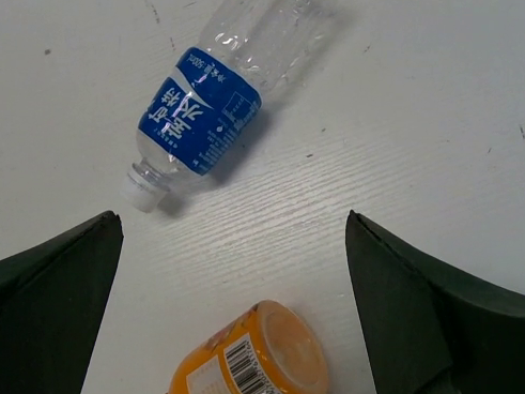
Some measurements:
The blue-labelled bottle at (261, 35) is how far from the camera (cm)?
29.5

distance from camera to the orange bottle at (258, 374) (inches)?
8.4

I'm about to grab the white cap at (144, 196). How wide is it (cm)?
1.9

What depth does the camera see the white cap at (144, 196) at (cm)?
28.8

